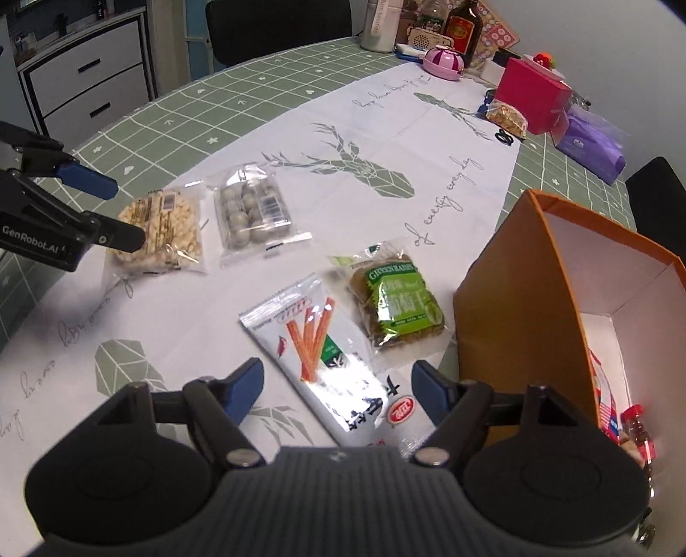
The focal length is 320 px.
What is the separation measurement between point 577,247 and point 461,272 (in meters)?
0.105

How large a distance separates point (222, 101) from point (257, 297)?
33.8 centimetres

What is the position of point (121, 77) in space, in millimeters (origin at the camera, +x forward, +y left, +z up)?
(1199, 1224, 1192)

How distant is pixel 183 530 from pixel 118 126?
505mm

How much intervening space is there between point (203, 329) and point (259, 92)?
383mm

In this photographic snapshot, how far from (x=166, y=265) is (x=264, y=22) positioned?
2.184ft

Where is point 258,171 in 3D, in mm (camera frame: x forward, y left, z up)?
(269, 72, 105)

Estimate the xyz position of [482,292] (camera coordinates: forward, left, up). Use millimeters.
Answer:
(198, -95, -3)

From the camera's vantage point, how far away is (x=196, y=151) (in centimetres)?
31.4

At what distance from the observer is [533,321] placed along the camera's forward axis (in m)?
0.138

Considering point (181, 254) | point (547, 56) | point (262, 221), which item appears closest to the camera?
point (181, 254)

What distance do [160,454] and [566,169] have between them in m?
0.624

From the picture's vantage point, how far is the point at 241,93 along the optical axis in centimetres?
40.3

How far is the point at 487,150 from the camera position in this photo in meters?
0.396

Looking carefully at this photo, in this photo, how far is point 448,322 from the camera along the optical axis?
0.234m

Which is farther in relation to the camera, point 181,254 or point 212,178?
point 212,178

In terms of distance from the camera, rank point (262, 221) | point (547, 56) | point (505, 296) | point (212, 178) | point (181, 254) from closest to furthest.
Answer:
1. point (505, 296)
2. point (181, 254)
3. point (262, 221)
4. point (212, 178)
5. point (547, 56)

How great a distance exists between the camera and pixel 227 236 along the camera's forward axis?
24.1 centimetres

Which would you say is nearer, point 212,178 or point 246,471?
point 246,471

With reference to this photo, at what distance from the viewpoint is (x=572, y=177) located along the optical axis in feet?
1.378

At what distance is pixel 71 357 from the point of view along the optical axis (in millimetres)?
175

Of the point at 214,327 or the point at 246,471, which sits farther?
the point at 214,327

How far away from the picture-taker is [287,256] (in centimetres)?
24.8
